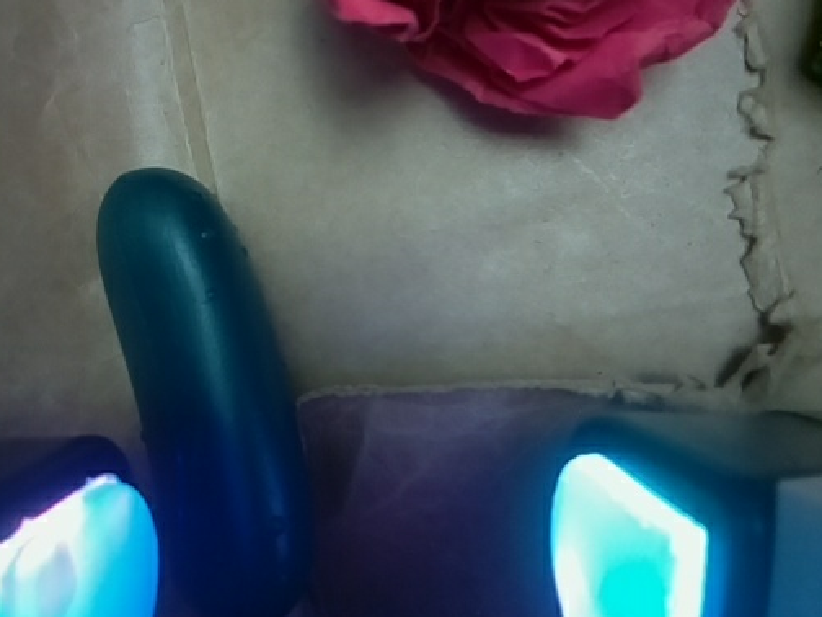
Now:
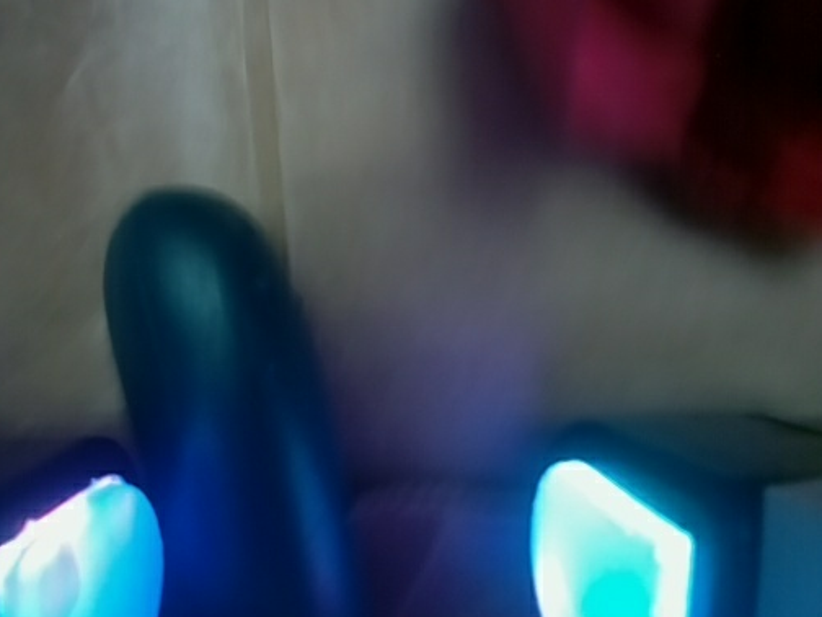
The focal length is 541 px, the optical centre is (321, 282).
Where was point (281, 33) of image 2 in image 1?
[199, 60]
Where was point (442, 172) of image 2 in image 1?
[324, 140]
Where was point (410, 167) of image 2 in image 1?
[301, 140]
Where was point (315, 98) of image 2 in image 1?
[230, 103]
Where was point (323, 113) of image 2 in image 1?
[237, 112]
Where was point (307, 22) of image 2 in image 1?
[217, 50]
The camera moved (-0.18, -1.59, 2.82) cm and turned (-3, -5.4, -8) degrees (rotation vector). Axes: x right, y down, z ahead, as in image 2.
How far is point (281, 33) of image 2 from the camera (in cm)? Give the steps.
Match in image 1: (199, 60)
Lens distortion: small
Without the rotation = (199, 60) rotated by (3, 5.4, 8) degrees = (283, 18)
Parallax in y = 18 − 33 = -15 px
Pixels from centre = 18 − 282 = -264 px
Depth = (focal length × move down − pixels from centre × move ahead) / parallax = (541 × (-1.59) − (-264) × 2.82) / (-15) = (-860.19 − (-744.48)) / (-15) = -115.71 / (-15) = 7.7 cm
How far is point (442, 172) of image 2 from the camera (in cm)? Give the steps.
Match in image 1: (324, 140)
Lens distortion: small
Without the rotation = (324, 140) rotated by (3, 5.4, 8) degrees = (398, 114)
Parallax in y = 114 − 172 = -58 px
Pixels from centre = 114 − 282 = -168 px
Depth = (focal length × move down − pixels from centre × move ahead) / parallax = (541 × (-1.59) − (-168) × 2.82) / (-58) = (-860.19 − (-473.76)) / (-58) = -386.43 / (-58) = 6.7 cm
